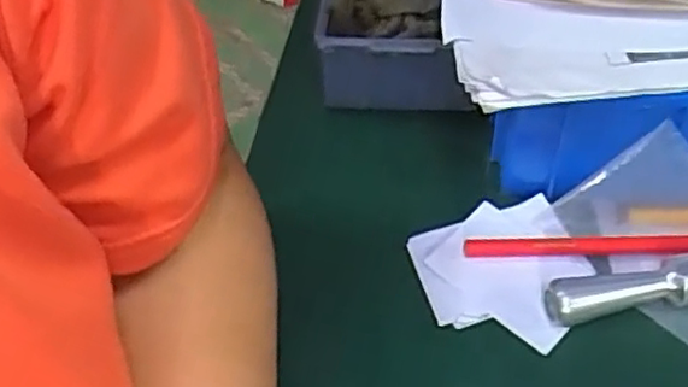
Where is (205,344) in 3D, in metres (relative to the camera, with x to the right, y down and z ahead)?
(-0.048, 0.053, 0.272)

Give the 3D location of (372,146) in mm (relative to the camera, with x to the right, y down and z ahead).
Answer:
(18, -28, 474)

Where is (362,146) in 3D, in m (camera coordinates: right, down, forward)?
(0.012, -0.029, 0.477)

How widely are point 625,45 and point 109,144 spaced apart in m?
0.247

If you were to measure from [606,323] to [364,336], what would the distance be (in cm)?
11.7

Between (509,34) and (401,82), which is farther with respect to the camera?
(401,82)

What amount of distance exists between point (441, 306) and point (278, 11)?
1.770 meters

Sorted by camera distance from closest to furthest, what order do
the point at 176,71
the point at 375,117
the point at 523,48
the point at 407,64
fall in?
1. the point at 176,71
2. the point at 523,48
3. the point at 407,64
4. the point at 375,117

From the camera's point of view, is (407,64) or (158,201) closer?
(158,201)

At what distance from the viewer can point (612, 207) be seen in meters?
0.395

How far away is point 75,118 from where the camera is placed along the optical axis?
20.2 centimetres

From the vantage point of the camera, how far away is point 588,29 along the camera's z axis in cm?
37.0

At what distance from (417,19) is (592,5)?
106 mm

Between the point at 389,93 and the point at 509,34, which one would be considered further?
the point at 389,93

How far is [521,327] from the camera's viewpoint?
1.180 feet

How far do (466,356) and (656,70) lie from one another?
155 millimetres

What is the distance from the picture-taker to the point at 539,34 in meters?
0.369

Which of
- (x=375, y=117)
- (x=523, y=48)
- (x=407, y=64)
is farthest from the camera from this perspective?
(x=375, y=117)

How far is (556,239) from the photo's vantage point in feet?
1.255

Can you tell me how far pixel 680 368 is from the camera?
1.129 feet

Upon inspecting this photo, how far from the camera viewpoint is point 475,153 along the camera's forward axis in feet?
1.456

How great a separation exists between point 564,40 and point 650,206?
9.9 centimetres

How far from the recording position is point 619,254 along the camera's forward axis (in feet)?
1.245
